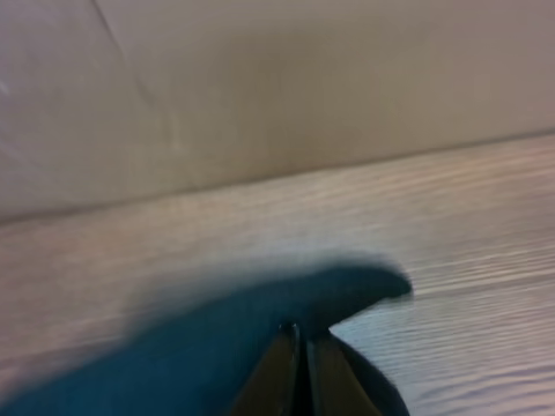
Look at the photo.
How much distance separates the camera from the surface at (450, 116)? Answer in cm. Tell me briefly. -> Its depth is about 40.2 centimetres.
camera to the surface at (313, 117) distance pls
Answer in cm. Tell me briefly. -> About 37.9 centimetres from the camera.
what depth is the surface at (371, 292) at
Answer in cm. Tell me briefly. -> Depth: 38.7 centimetres.
What's the camera's distance to the surface at (212, 355)? Answer in cm. Tell me briefly. -> Around 38.2 centimetres.
Guess how far the surface at (435, 16) is from the lens. Answer in cm. Tell me briefly. -> Its depth is about 29.4 centimetres.
Work out how far the surface at (509, 317) is from the camera's viewpoint. Answer in cm. Tell me briefly. -> About 35.8 centimetres.
